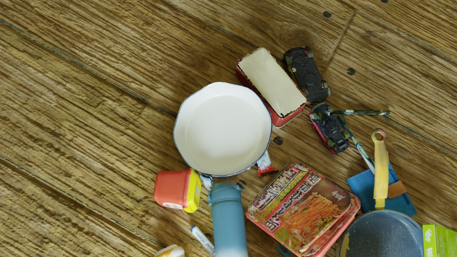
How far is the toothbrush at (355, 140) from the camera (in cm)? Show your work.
Edges: (339, 114), (374, 170)
True size across the view ≈ 14.7 cm
Size in pixels = √((374 - 339)² + (170 - 114)²) = 66 px
Focal length ≈ 410 px
Distance = focal length · true size / size in pixels = 410 · 14.7 / 66 = 91.3 cm
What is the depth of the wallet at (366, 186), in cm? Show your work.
Edges: (389, 163), (416, 213)
True size across the view ≈ 12.3 cm
Size in pixels = √((416 - 389)² + (213 - 163)²) = 57 px
Distance = focal length · true size / size in pixels = 410 · 12.3 / 57 = 88.5 cm
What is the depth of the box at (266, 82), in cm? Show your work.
Edges: (245, 55), (295, 117)
True size across the view ≈ 17.7 cm
Size in pixels = √((295 - 245)² + (117 - 55)²) = 80 px
Distance = focal length · true size / size in pixels = 410 · 17.7 / 80 = 90.7 cm
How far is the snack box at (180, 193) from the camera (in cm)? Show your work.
Edges: (154, 190), (200, 190)
True size across the view ≈ 9.2 cm
Size in pixels = 200 - 154 = 46 px
Distance = focal length · true size / size in pixels = 410 · 9.2 / 46 = 82.0 cm
